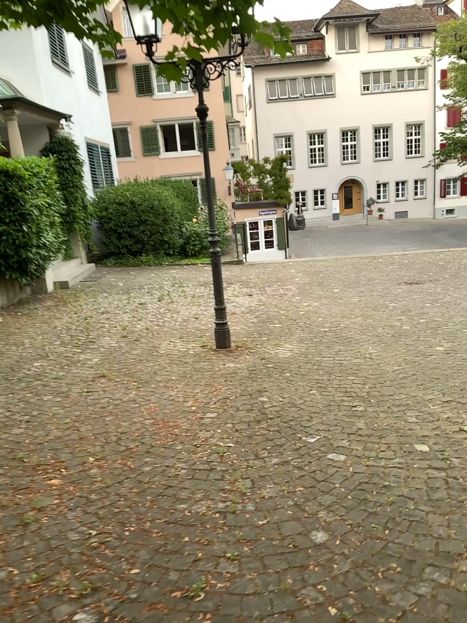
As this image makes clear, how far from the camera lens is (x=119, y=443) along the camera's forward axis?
354 cm

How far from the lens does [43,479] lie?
3.11m

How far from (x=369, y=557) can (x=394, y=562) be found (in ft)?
0.33

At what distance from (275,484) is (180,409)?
4.57ft

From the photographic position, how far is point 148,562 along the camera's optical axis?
2.30 m

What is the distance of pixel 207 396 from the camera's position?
4316mm

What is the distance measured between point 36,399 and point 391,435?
2965mm

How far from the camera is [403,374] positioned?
4566mm

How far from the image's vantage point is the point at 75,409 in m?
4.22

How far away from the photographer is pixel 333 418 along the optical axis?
147 inches

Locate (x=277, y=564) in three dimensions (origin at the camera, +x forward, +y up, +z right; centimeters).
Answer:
(222, -109, 18)

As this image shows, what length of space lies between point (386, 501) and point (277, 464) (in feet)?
2.28

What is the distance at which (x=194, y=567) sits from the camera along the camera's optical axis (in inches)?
88.3

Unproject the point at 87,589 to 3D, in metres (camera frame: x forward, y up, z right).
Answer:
(2.16, -1.16, -0.61)

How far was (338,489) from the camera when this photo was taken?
9.10 ft

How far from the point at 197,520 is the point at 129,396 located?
2.00 meters

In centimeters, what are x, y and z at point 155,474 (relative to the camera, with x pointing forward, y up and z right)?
(307, -98, -47)
